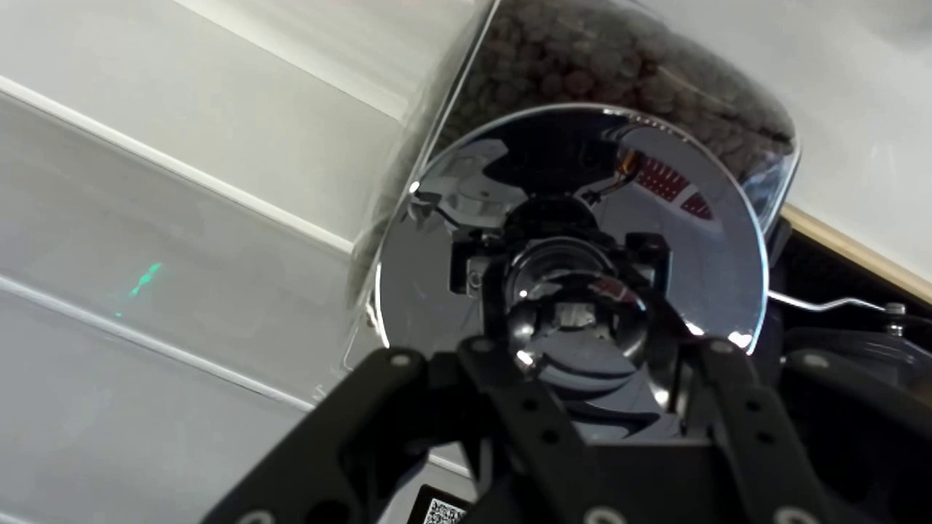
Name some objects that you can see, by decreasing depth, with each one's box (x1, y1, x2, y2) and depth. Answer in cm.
- coffee bean: [635, 37, 667, 61], 19.3 cm
- coffee bean: [692, 119, 712, 143], 19.1 cm
- coffee bean: [618, 49, 642, 79], 18.8 cm
- coffee bean: [465, 74, 486, 98], 18.7 cm
- coffee bean: [495, 84, 520, 105], 18.5 cm
- coffee bean: [590, 51, 622, 82], 18.5 cm
- coffee bean: [592, 83, 631, 103], 18.5 cm
- coffee bean: [487, 40, 517, 59], 18.4 cm
- coffee bean: [524, 26, 548, 44], 18.4 cm
- coffee bean: [517, 44, 543, 60], 18.4 cm
- coffee bean: [540, 73, 563, 97], 18.3 cm
- coffee bean: [563, 70, 595, 96], 18.3 cm

